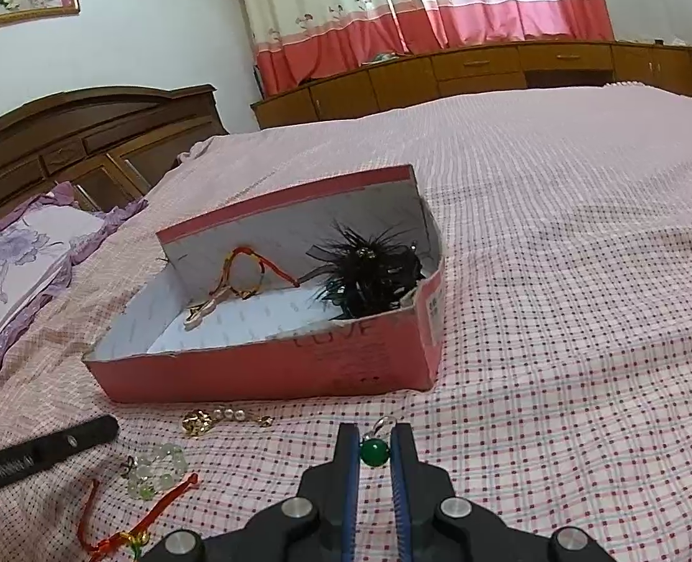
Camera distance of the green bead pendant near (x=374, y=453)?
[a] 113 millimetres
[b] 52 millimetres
a
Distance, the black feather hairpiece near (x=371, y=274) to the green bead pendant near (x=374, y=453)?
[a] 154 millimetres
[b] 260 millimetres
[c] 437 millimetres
a
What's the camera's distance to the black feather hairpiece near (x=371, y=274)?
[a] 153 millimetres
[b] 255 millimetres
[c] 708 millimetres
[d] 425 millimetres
b
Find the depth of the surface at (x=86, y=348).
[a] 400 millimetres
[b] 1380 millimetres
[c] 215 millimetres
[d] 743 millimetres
a
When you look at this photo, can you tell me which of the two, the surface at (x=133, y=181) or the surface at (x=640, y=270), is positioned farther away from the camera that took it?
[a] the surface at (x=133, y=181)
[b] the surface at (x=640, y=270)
a
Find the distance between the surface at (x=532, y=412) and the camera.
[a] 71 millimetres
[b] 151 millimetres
b
